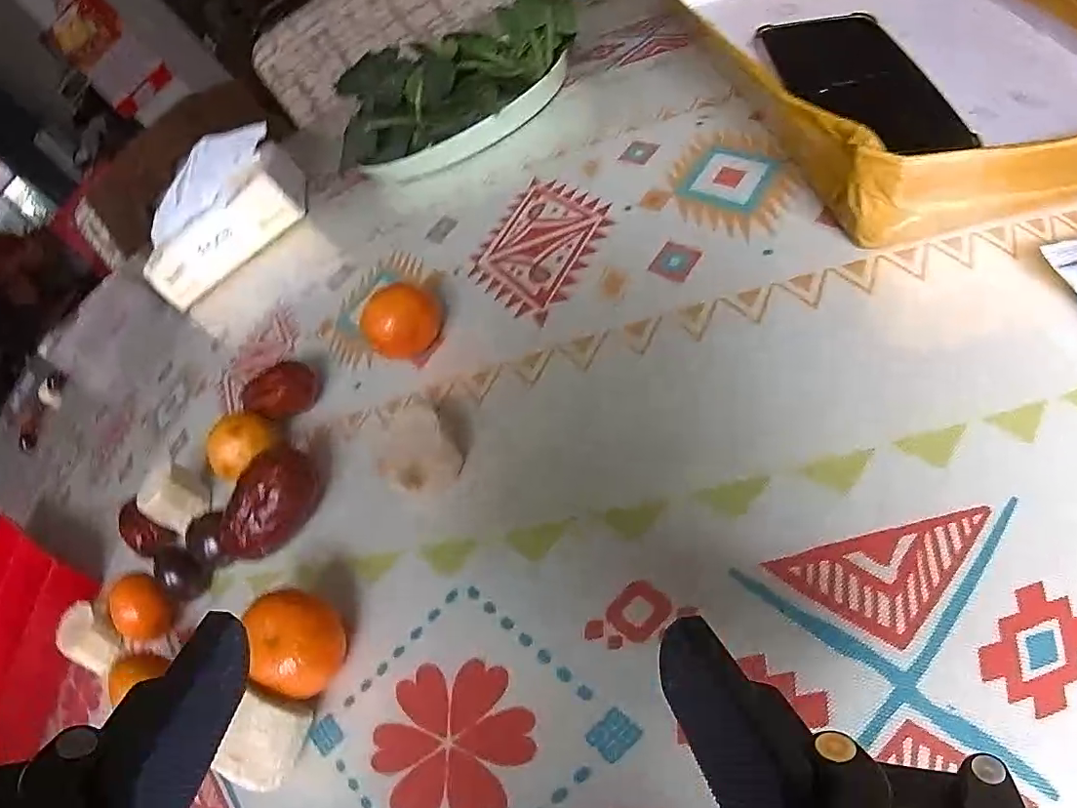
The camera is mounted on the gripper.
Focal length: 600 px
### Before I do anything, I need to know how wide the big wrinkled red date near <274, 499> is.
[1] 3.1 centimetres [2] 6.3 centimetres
[1] 3.1 centimetres

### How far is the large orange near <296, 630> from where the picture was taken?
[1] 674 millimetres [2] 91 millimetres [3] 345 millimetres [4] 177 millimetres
[4] 177 millimetres

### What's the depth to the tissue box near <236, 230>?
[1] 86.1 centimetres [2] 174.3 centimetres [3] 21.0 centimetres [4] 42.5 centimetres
[4] 42.5 centimetres

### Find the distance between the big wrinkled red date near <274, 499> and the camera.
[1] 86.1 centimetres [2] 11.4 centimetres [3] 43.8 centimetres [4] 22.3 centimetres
[4] 22.3 centimetres

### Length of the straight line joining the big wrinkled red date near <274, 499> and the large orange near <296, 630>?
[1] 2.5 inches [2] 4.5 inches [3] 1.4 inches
[1] 2.5 inches

